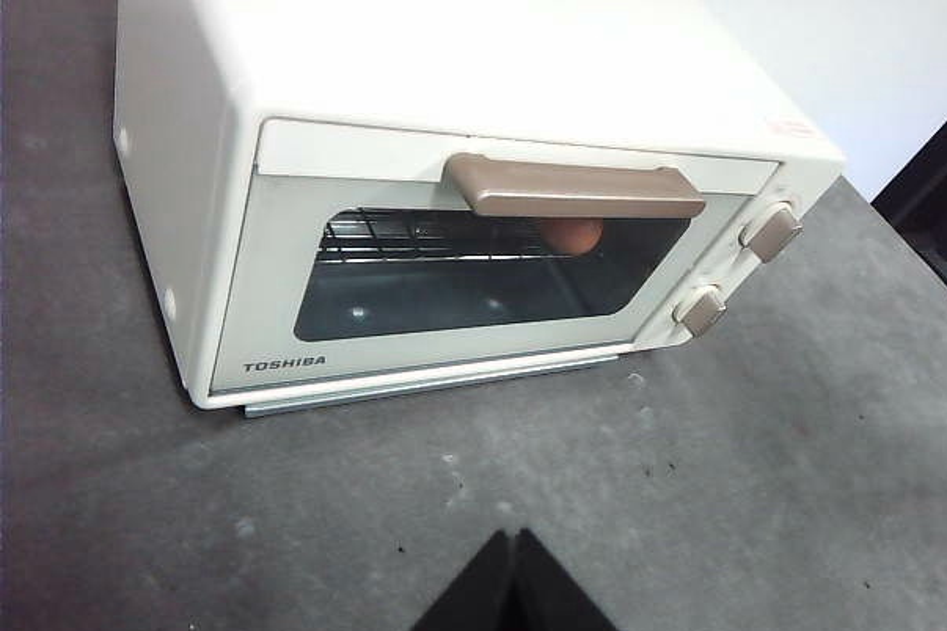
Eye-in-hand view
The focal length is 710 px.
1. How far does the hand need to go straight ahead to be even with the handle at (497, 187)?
about 0.184 meters
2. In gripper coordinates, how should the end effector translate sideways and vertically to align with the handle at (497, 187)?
left 0.008 meters and up 0.043 meters
